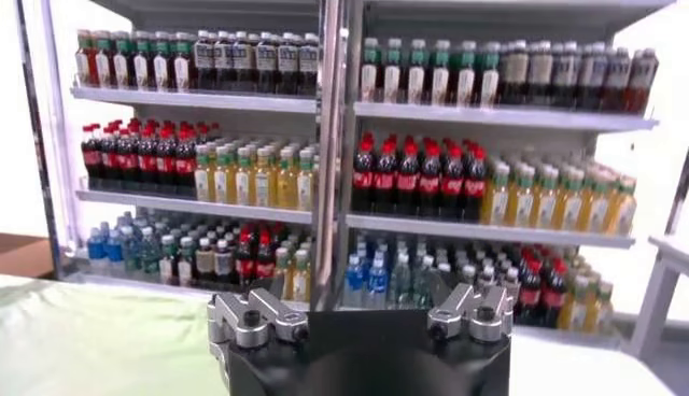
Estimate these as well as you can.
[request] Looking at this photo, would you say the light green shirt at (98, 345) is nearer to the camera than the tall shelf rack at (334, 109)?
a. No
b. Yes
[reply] b
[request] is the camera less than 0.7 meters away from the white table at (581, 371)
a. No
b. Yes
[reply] b
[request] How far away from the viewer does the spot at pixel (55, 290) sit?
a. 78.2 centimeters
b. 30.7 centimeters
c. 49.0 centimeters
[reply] c
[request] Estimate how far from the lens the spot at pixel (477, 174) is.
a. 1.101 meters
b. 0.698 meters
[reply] a
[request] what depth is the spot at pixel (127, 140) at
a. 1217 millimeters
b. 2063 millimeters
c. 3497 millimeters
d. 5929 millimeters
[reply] a
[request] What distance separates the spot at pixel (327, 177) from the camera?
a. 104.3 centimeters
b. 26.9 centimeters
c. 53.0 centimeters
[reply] a
